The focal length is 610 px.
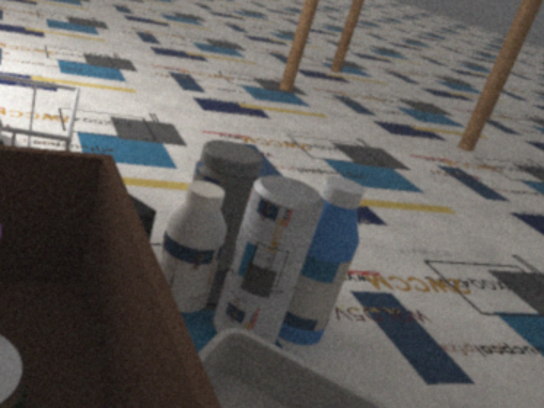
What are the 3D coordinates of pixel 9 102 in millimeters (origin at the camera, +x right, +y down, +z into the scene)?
(-385, -150, 837)

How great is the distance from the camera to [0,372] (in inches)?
13.12

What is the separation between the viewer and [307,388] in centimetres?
43.1

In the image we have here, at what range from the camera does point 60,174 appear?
43.8 centimetres

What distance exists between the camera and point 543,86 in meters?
2.400

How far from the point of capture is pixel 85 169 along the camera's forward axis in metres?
0.445

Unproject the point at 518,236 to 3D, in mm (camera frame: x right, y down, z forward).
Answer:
(322, 43, 899)

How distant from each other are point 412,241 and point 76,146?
436mm

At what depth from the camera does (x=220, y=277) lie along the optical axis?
0.576m

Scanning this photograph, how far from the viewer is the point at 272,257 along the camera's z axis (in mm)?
450

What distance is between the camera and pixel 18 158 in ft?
1.374

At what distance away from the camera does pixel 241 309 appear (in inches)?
18.54

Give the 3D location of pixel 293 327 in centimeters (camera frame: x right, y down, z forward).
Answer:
(1.6, 10.1, 51.1)
